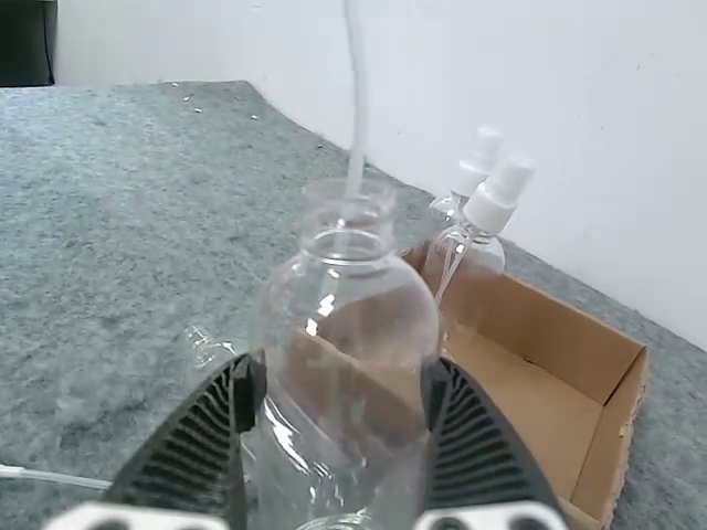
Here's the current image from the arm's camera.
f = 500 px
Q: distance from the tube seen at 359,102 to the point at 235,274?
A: about 14.2 inches
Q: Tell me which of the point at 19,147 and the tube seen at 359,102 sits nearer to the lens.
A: the point at 19,147
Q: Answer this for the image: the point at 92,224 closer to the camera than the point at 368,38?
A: yep
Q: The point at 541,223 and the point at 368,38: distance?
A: about 12.7 inches
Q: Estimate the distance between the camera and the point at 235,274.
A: about 16.1 inches
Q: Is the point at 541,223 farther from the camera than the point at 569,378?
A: yep
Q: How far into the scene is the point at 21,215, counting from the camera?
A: about 15.7 inches
